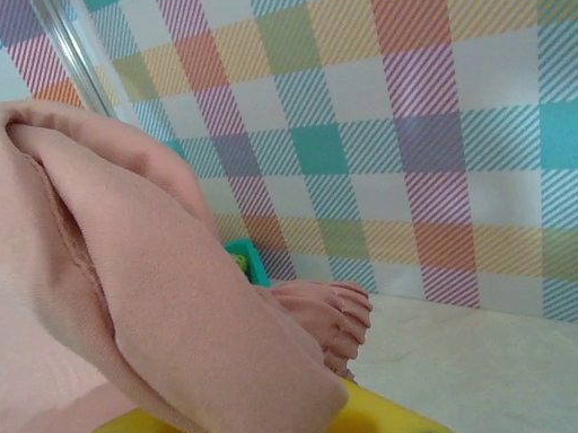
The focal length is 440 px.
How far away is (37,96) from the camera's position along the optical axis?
2.668ft

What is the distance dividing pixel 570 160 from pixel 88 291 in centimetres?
61.4

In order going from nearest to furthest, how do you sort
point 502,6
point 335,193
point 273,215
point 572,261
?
1. point 502,6
2. point 572,261
3. point 335,193
4. point 273,215

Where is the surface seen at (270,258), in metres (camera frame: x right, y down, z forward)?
(-0.040, 0.089, 0.936)

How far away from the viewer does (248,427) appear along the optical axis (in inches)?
2.36

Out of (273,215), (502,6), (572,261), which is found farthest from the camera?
(273,215)

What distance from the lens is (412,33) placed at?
55.5cm

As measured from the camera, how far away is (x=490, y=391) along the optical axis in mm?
609

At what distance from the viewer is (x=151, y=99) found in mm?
840

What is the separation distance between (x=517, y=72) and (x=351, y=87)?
206mm

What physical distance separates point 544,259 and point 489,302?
0.394 ft

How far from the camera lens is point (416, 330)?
2.409 ft

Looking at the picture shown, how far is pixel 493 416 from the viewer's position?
0.580 meters

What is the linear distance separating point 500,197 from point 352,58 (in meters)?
0.277

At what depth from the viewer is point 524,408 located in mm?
578

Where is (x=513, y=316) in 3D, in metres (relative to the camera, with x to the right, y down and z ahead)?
(0.347, 0.155, 0.706)

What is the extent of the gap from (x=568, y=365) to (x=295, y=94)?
1.764 ft

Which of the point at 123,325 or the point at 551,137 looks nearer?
the point at 123,325

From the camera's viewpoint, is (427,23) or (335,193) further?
(335,193)

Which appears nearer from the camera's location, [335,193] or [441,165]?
[441,165]

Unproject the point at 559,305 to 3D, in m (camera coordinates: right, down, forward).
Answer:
(0.391, 0.129, 0.663)

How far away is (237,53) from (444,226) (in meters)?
0.415

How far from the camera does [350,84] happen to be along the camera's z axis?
0.631 m
